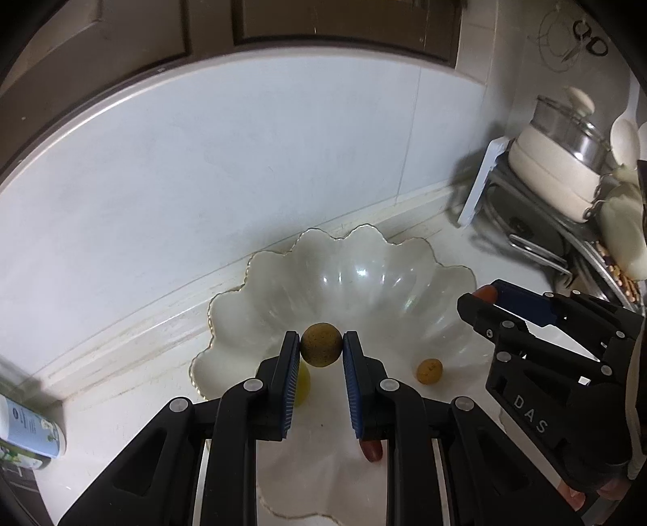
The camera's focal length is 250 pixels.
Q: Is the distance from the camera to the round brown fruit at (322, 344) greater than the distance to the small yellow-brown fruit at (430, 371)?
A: No.
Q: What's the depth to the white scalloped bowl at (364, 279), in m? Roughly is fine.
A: 0.28
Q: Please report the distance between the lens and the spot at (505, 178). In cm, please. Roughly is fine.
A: 27
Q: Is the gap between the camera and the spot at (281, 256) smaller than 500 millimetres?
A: Yes.
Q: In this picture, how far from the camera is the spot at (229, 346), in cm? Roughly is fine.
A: 21
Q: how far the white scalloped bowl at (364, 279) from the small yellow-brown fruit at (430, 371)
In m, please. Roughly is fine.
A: 0.12
